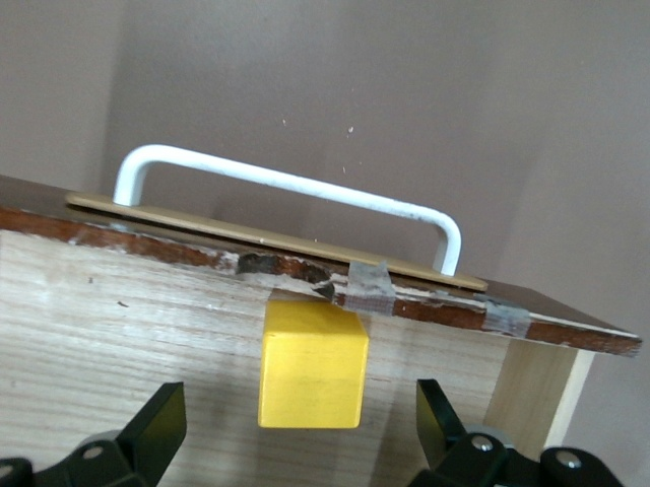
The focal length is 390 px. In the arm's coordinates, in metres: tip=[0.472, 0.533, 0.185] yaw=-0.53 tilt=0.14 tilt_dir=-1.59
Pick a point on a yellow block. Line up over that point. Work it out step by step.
Yellow block: pixel (312, 362)
Spot straight below the gripper: (301, 369)
Offset right in the picture ≈ 0.005 m
Offset up in the picture ≈ 0.003 m
Picture right, in the arm's axes = (cos(yaw), sin(yaw)) = (cos(-0.53), sin(-0.53)) = (0.863, -0.506)
Picture up, in the arm's axes = (-sin(yaw), cos(yaw)) = (0.506, 0.863)
Move = offset right × picture right + offset up × picture up = 0.005 × (0.863, -0.506) + 0.003 × (0.506, 0.863) = (0.006, 0.000) m
New position = tip + move = (0.472, 0.533) + (0.006, 0.000) = (0.478, 0.533) m
Distance to move = √(0.006² + 0.000²) = 0.006 m
Lined up to begin with (within 0.02 m)? 0.006 < 0.02, so yes
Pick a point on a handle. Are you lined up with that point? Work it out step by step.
Handle: pixel (295, 183)
Spot straight below the gripper: (301, 369)
Offset right in the picture ≈ 0.000 m
Offset up in the picture ≈ 0.081 m
Picture right, in the arm's axes = (cos(yaw), sin(yaw)) = (cos(-0.53), sin(-0.53)) = (0.863, -0.506)
Picture up, in the arm's axes = (-sin(yaw), cos(yaw)) = (0.506, 0.863)
Move = offset right × picture right + offset up × picture up = 0.000 × (0.863, -0.506) + 0.081 × (0.506, 0.863) = (0.041, 0.070) m
New position = tip + move = (0.472, 0.533) + (0.041, 0.070) = (0.513, 0.603) m
Distance to move = √(0.041² + 0.070²) = 0.081 m
Lined up (within 0.02 m)? 0.081 ≥ 0.02, so no
